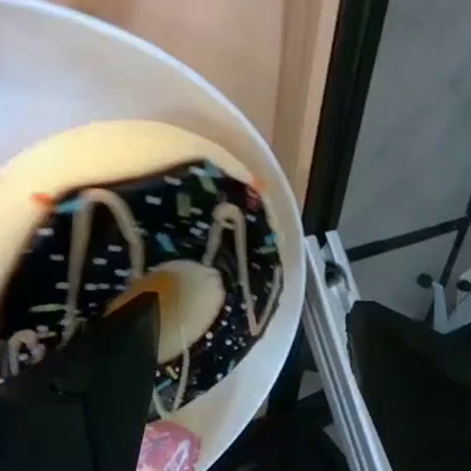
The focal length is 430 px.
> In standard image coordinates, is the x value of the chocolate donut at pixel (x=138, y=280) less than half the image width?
yes
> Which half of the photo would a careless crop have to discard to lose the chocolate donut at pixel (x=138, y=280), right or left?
left
